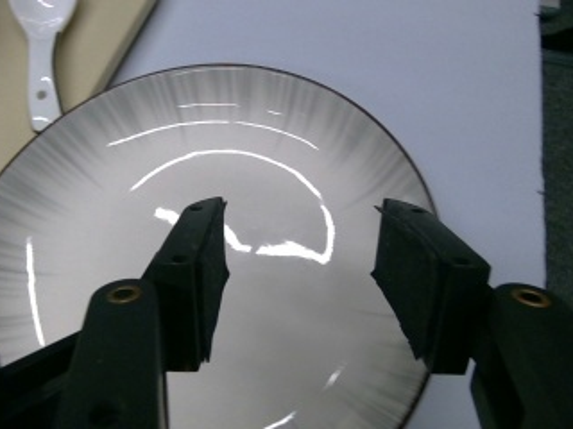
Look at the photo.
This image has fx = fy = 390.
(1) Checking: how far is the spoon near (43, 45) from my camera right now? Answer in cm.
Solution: Looks like 26.0 cm.
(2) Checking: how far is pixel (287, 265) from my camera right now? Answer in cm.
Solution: Looks like 22.6 cm.
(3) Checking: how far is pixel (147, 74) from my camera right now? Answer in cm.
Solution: Looks like 26.2 cm.
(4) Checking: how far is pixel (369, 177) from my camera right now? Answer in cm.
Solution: Looks like 23.1 cm.
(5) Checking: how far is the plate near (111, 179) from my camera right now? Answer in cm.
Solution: Looks like 23.9 cm.
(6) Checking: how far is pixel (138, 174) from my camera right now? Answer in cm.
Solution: Looks like 24.3 cm.
